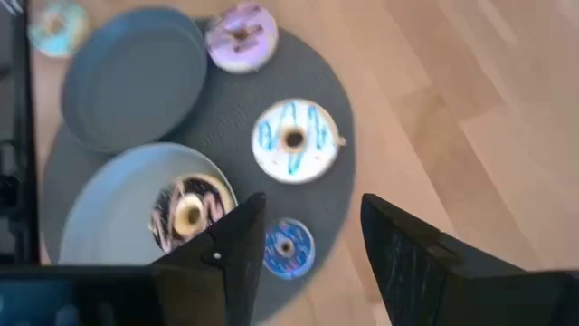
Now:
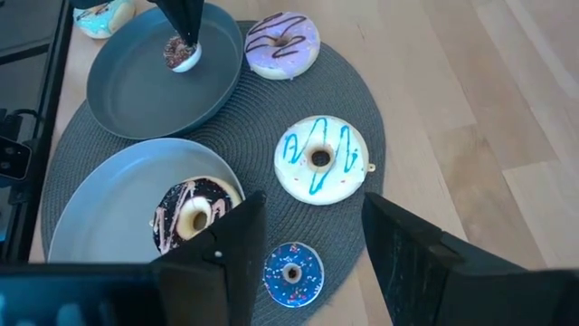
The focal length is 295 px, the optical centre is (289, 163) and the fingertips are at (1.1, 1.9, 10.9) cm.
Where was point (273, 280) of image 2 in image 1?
[270, 256]
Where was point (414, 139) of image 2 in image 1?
[377, 107]
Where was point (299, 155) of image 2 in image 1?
[274, 140]
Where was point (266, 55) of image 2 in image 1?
[229, 50]
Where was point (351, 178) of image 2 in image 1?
[324, 154]
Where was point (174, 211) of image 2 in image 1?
[168, 211]
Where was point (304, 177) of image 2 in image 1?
[282, 160]
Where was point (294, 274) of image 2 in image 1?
[287, 248]
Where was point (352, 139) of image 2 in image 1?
[320, 117]
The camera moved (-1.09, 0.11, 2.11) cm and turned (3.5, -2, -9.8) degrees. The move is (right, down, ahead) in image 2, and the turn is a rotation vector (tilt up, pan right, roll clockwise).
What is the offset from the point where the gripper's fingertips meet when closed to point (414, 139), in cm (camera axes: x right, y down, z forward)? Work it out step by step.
Match in image 1: (377, 107)
Lens distortion: small
With the camera's turn undone = (377, 107) rotated by (-3.5, 2, 9.8) degrees = (394, 142)
Disparity in x = 394 - 414 = -20 px
Pixels from centre = 394 - 289 = 105 px
Depth = (focal length · move right - pixels from centre · move ahead) / disparity = (295 · (-1.09) - 105 · 2.11) / (-20) = (-321.55 - 221.55) / (-20) = -543.1 / (-20) = 27.2 cm
Right of the camera = (x - centre x) · depth / focal length = (414 - 289) · 27.2 / 295 = 11.5 cm
Down from the camera = (y - centre y) · depth / focal length = (139 - 163) · 27.2 / 295 = -2.2 cm
From the fingertips = (right, down, depth) - fingertips = (11.5, -2.2, 27.2) - (1.1, 1.9, 10.9) = (10.4, -4.1, 16.3) cm
If I closed now, would that point be between the fingertips? no
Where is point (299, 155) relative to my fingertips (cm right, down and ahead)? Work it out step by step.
Match in image 1: (274, 140)
Lens distortion: small
With the camera's turn undone = (274, 140) rotated by (-3.5, 2, 9.8) degrees = (287, 157)
Disparity in x = 287 - 299 = -12 px
Pixels from centre = 287 - 289 = -2 px
Depth = (focal length · move right - pixels from centre · move ahead) / disparity = (295 · (-1.09) - (-2) · 2.11) / (-12) = (-321.55 - (-4.22)) / (-12) = -317.33 / (-12) = 26.4 cm
Right of the camera = (x - centre x) · depth / focal length = (299 - 289) · 26.4 / 295 = 0.9 cm
Down from the camera = (y - centre y) · depth / focal length = (155 - 163) · 26.4 / 295 = -0.7 cm
From the fingertips = (right, down, depth) - fingertips = (0.9, -0.7, 26.4) - (1.1, 1.9, 10.9) = (-0.2, -2.6, 15.5) cm
If I closed now, would that point be between the fingertips? no
